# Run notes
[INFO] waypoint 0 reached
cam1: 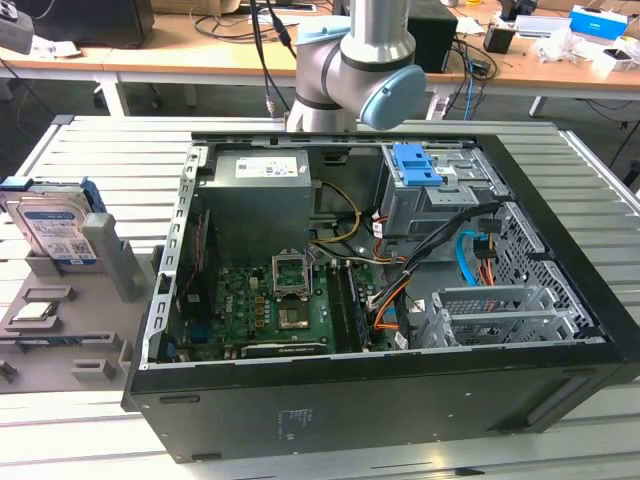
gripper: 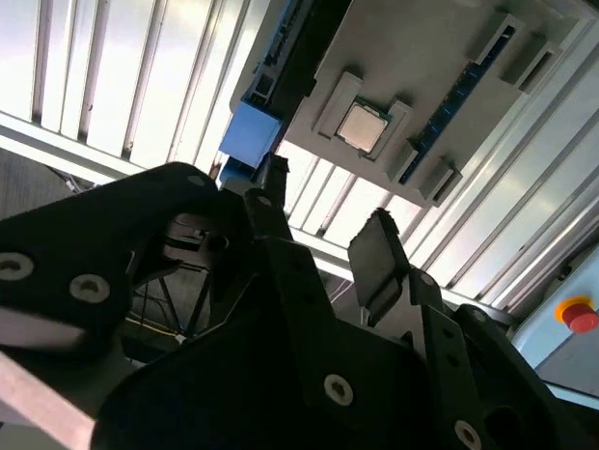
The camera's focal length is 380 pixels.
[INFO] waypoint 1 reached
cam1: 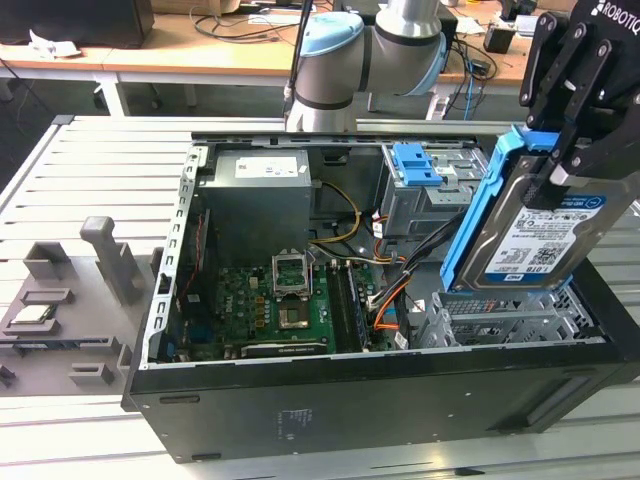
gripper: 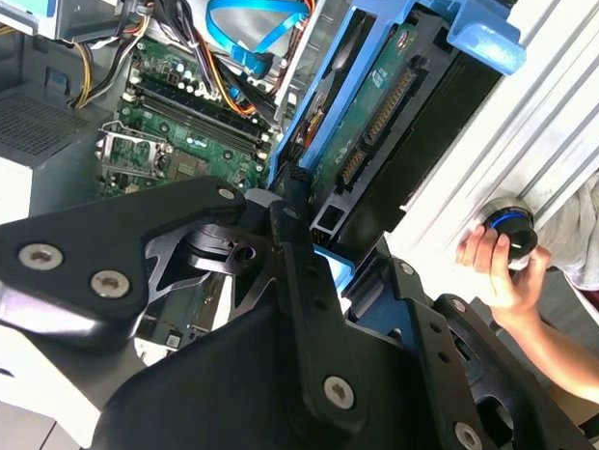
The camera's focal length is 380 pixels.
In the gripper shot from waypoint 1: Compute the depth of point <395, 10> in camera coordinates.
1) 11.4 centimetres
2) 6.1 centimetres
1)
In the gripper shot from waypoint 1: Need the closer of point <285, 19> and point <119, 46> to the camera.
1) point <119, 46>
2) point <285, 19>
2)
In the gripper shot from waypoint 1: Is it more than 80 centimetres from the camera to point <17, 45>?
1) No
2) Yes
1)
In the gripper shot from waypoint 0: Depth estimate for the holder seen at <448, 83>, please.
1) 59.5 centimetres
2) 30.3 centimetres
2)
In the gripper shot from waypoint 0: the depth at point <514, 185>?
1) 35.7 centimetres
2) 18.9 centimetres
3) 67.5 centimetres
1)
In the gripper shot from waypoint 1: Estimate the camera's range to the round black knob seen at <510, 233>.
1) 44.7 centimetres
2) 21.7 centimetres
1)
